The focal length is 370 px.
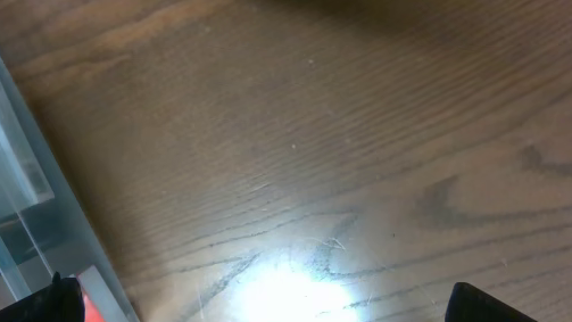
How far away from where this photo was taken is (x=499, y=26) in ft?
0.868

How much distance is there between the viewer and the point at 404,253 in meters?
0.285

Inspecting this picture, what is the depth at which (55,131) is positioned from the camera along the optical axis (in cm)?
28.7

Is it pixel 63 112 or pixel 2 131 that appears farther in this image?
pixel 63 112

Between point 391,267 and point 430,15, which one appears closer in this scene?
point 430,15

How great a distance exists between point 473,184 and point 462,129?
0.138 feet

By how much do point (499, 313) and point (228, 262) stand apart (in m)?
0.239

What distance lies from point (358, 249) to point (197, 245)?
0.128 meters

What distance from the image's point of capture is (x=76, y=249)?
0.290m

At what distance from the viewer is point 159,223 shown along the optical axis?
0.291 m

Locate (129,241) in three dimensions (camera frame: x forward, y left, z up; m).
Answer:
(0.294, 0.130, -0.067)

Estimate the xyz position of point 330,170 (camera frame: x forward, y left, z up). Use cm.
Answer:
(28.1, -3.3, -0.7)

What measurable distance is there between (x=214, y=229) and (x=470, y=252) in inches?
7.73

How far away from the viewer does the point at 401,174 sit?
279mm

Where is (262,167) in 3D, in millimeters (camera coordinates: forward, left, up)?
(283, 19, -5)

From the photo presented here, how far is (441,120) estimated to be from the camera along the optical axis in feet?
0.896

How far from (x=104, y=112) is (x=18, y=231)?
0.373ft

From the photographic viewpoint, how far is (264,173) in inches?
11.15

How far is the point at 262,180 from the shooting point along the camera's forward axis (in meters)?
0.284

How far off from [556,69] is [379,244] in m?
0.171

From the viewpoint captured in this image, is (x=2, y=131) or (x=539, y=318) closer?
(x=2, y=131)
